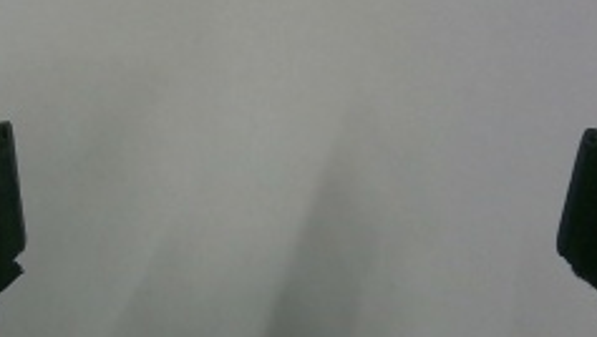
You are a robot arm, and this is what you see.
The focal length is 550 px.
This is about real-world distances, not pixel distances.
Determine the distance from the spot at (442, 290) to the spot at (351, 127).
around 5.6 centimeters
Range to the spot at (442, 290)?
around 16.3 centimeters
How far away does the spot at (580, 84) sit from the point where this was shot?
around 21.7 centimeters
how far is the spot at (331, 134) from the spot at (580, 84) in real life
around 10.7 centimeters
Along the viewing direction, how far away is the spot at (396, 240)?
around 16.6 centimeters
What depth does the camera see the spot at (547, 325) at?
around 16.9 centimeters
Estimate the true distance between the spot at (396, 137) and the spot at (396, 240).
around 3.5 centimeters
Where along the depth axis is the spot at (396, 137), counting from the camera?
around 18.2 centimeters
